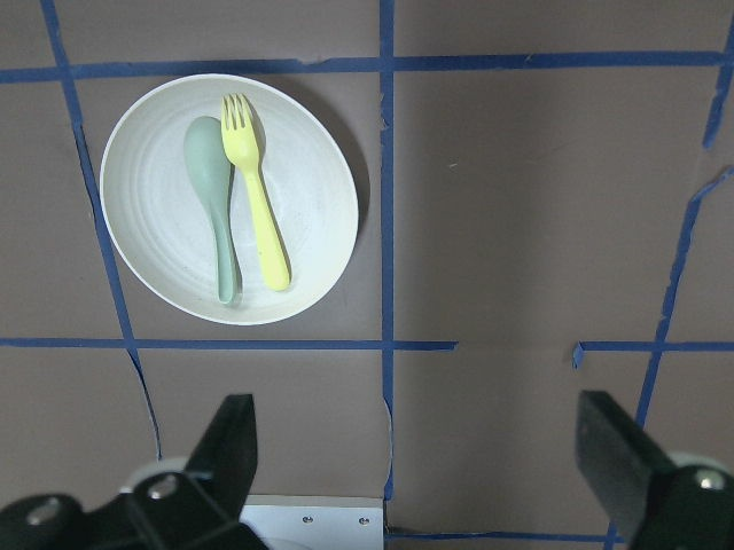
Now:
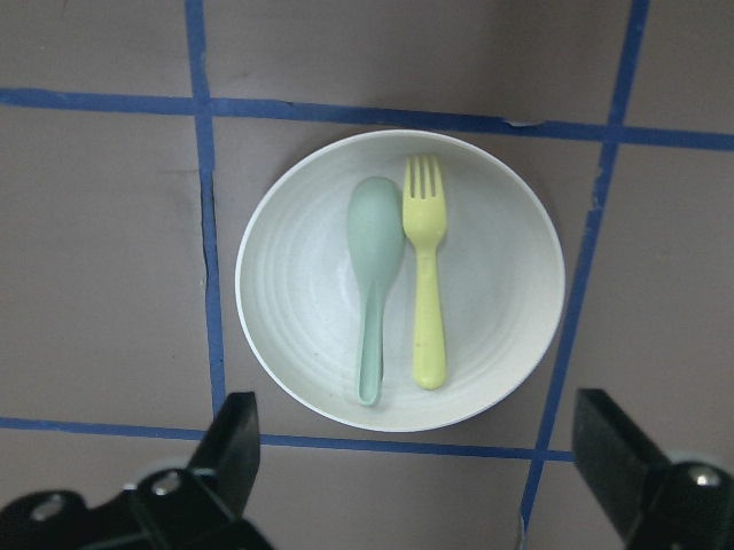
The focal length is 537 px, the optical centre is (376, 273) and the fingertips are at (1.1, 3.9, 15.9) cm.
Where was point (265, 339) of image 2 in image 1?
[137, 255]
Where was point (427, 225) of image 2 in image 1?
[244, 151]
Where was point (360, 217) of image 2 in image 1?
[191, 148]
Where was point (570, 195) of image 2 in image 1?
[363, 118]
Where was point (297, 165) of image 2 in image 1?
[130, 109]
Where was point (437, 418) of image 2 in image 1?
[286, 312]
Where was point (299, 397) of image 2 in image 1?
[174, 302]
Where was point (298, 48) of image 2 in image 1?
[127, 19]
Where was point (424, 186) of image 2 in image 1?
[235, 119]
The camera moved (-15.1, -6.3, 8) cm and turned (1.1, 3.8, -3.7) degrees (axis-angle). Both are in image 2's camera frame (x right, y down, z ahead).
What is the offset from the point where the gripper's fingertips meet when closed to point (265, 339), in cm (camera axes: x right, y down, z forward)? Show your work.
In image 1: (137, 255)
Lens distortion: small
Without the rotation = (137, 255) rotated by (-1.1, -3.8, 3.7) degrees = (95, 248)
Shift in x = 95 - 265 = -170 px
Pixels from centre = 95 - 376 = -281 px
Depth = (focal length × move right - pixels from centre × move ahead) / shift = (537 × (-15.1) - (-281) × 8) / (-170) = (-8108.7 - (-2248)) / (-170) = -5860.7 / (-170) = 34.5 cm
Right of the camera = (x - centre x) × depth / focal length = (265 - 376) × 34.5 / 537 = -7.1 cm
Down from the camera = (y - centre y) × depth / focal length = (339 - 273) × 34.5 / 537 = 4.2 cm
From the fingertips = (right, down, depth) - fingertips = (-7.1, 4.2, 34.5) - (1.1, 3.9, 15.9) = (-8.2, 0.3, 18.6) cm
Between the fingers? no
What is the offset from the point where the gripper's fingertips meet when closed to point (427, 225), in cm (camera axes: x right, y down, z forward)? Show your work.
In image 1: (244, 151)
Lens distortion: small
Without the rotation = (244, 151) rotated by (-1.1, -3.8, 3.7) degrees = (214, 150)
Shift in x = 214 - 427 = -213 px
Pixels from centre = 214 - 376 = -162 px
Depth = (focal length × move right - pixels from centre × move ahead) / shift = (537 × (-15.1) - (-162) × 8) / (-213) = (-8108.7 - (-1296)) / (-213) = -6812.7 / (-213) = 32.0 cm
Right of the camera = (x - centre x) × depth / focal length = (427 - 376) × 32.0 / 537 = 3.0 cm
Down from the camera = (y - centre y) × depth / focal length = (225 - 273) × 32.0 / 537 = -2.9 cm
From the fingertips = (right, down, depth) - fingertips = (3.0, -2.9, 32.0) - (1.1, 3.9, 15.9) = (1.9, -6.8, 16.1) cm
Between the fingers? no
